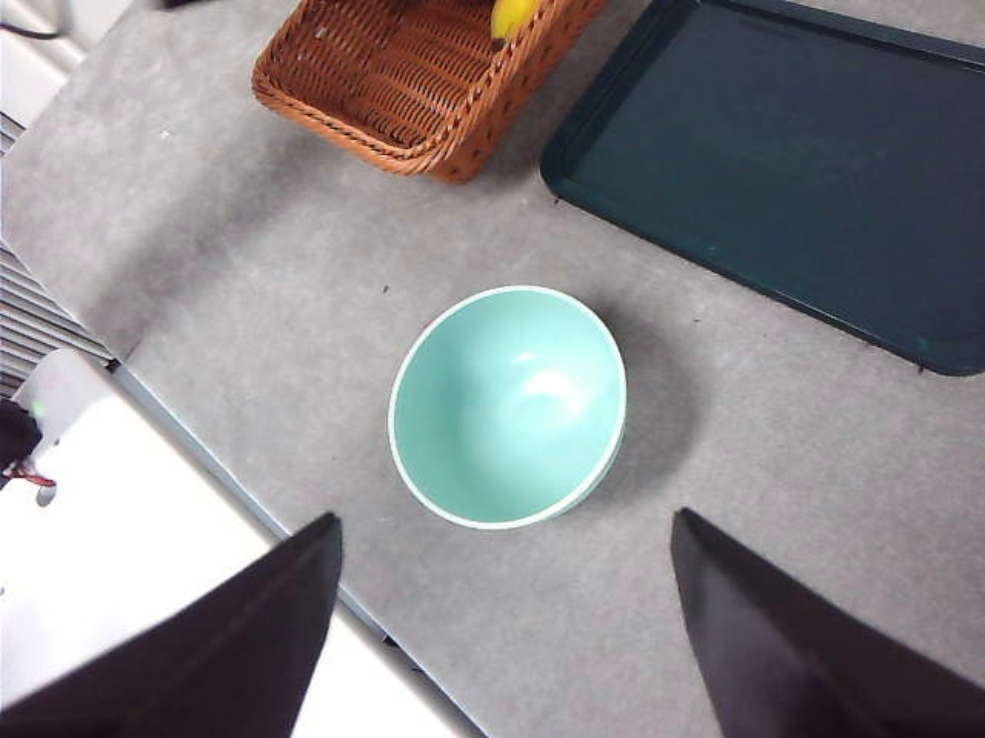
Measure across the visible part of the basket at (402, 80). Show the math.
True size ~ 18.6 cm
Edge pixels: (254, 90), (533, 90)
Size in the image = 533 - 254 = 279 px
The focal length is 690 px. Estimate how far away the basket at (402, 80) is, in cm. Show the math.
Distance = focal length * true size / size in the image = 690 * 18.6 / 279 = 46.0 cm
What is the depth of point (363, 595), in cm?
37.5
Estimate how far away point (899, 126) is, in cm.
35.3
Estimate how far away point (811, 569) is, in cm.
30.2
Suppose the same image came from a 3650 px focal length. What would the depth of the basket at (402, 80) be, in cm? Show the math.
Distance = focal length * true size / size in the image = 3650 * 18.6 / 279 = 243.3 cm
